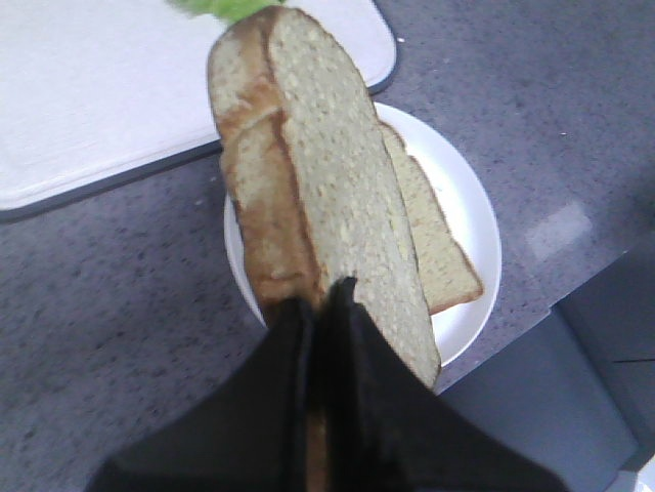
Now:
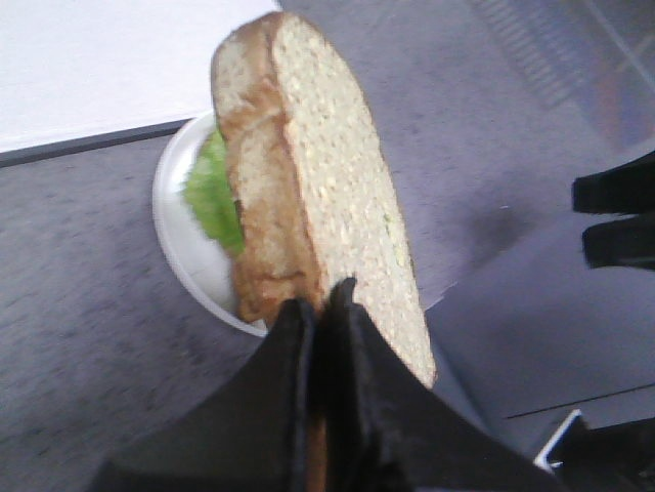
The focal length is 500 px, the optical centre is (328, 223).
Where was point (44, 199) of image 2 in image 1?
[113, 238]
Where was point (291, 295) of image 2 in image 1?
moved
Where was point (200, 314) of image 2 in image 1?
hidden
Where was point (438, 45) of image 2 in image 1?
out of view
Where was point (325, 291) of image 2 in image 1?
moved
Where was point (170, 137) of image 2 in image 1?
hidden
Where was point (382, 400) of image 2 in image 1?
on the gripper
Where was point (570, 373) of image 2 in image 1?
out of view
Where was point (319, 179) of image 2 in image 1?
moved
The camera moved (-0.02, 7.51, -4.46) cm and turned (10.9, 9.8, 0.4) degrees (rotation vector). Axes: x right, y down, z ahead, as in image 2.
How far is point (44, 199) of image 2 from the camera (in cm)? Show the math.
Same point in image 1: (113, 238)
Lens distortion: small
With the camera's turn undone = (113, 238) rotated by (-10.9, -9.8, -0.4) degrees = (-5, 344)
Parallax in y = 344 − 199 = 145 px
Pixels from centre = 344 − 223 = 121 px
Depth = (focal length × move down − pixels from centre × move ahead) ÷ parallax = (500 × 7.51 − 121 × (-4.46)) ÷ 145 = (3755 − (-539.66)) ÷ 145 = 4294.66 ÷ 145 = 29.6 cm
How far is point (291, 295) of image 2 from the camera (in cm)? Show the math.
Same point in image 1: it moved, so can't triangulate
Estimated depth ≈ 11.3 cm
